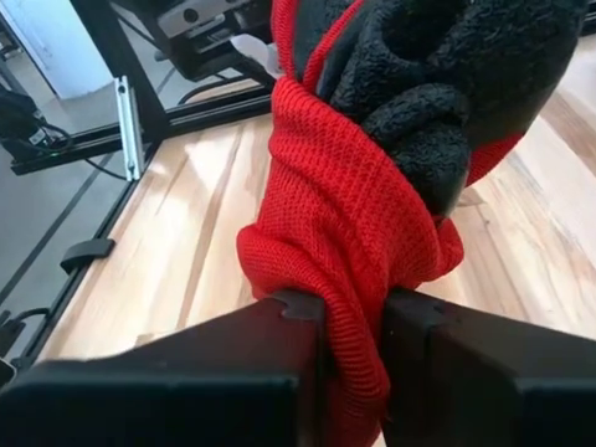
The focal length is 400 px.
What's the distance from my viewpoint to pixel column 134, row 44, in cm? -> The depth is 56.6 cm.
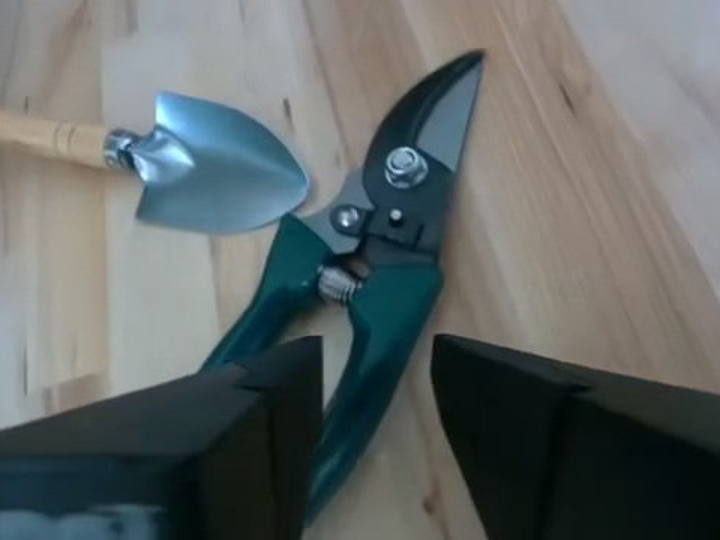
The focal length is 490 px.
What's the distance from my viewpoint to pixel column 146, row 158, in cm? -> The depth is 17.4 cm.
